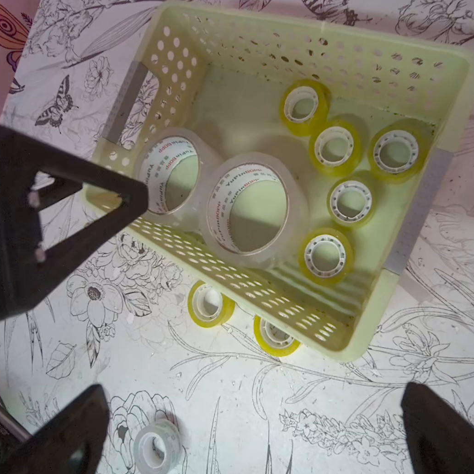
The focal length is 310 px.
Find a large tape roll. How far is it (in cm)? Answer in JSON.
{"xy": [165, 171], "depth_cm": 36.7}
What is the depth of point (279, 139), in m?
0.330
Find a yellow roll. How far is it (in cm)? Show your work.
Location: (305, 89)
Endpoints: (281, 103), (327, 111)
Span in the image = √((327 − 281)² + (111 − 103)²) = 47 px
Physical span ≈ 4.9 cm
Depth = focal length × physical span / span in the image = 310 × 4.9 / 47 = 32.3 cm
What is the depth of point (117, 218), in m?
0.156
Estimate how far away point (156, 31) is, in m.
0.310
